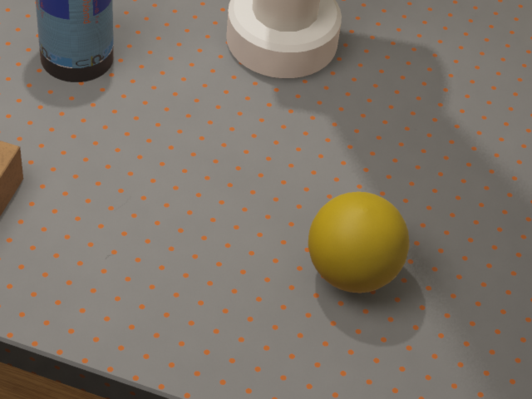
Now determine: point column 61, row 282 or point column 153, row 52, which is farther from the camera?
point column 153, row 52
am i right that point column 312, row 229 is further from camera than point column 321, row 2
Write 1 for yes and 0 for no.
0
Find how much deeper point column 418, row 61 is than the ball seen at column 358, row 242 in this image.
19.9 centimeters
